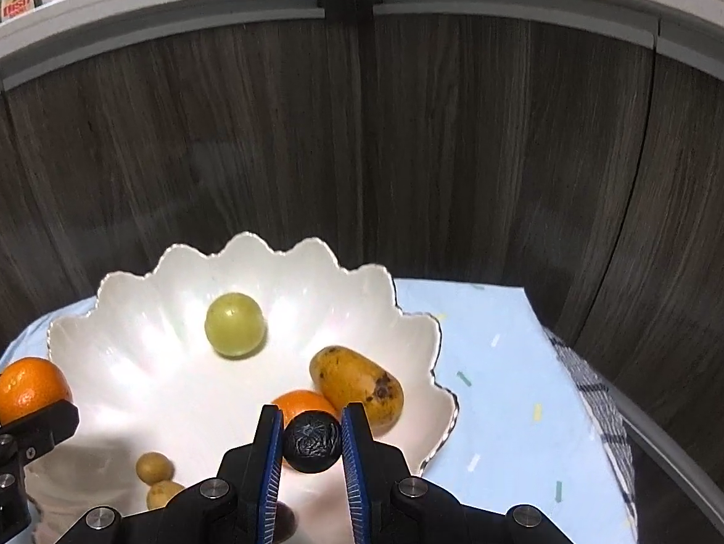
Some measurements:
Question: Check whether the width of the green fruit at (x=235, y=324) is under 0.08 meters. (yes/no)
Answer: yes

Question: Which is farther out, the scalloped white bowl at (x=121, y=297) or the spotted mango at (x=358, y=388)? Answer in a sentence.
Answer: In this photo, of the scalloped white bowl at (x=121, y=297) and the spotted mango at (x=358, y=388), the more distant one is the scalloped white bowl.

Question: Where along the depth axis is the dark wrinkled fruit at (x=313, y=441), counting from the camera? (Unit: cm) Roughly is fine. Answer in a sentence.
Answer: Seen from the camera, the dark wrinkled fruit at (x=313, y=441) lies at a depth of 11 centimeters.

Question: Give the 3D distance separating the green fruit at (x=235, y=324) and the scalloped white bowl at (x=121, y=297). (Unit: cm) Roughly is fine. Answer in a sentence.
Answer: A string stretched from the green fruit at (x=235, y=324) to the scalloped white bowl at (x=121, y=297) would measure 10 centimeters.

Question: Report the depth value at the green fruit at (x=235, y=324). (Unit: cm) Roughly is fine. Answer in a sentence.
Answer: From the viewpoint of this photo, the green fruit at (x=235, y=324) is 27 centimeters away.

